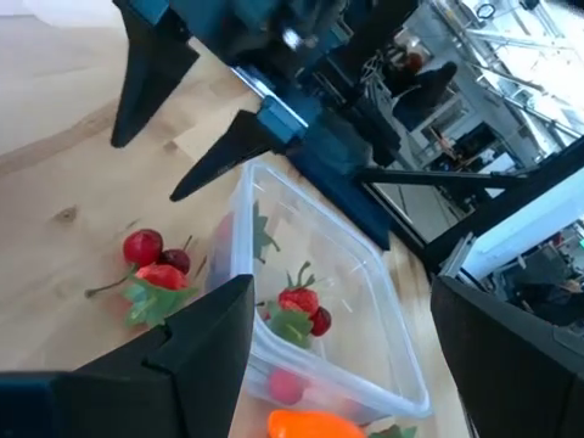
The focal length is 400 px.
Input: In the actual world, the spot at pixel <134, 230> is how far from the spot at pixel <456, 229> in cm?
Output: 44.2 centimeters.
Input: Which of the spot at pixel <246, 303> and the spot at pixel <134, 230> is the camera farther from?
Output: The spot at pixel <134, 230>.
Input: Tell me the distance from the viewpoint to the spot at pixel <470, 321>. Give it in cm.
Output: 8.3 centimeters.
